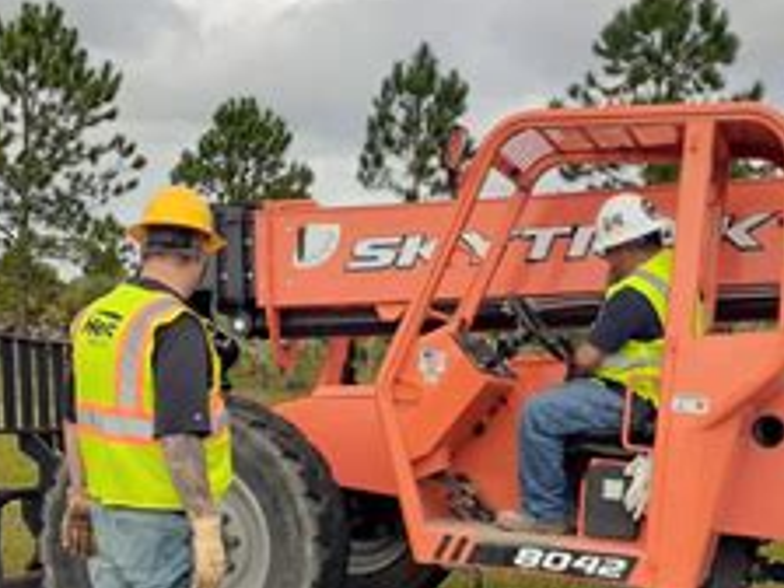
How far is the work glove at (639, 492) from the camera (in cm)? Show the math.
Endpoints: (642, 453), (636, 522)
True size ≈ 26.3 cm
Apparent size = √((642 − 636)² + (522 − 453)²) = 69 px
Focal length ≈ 1460 px
Distance = focal length × true size / apparent size = 1460 × 26.3 / 69 = 556.5 cm
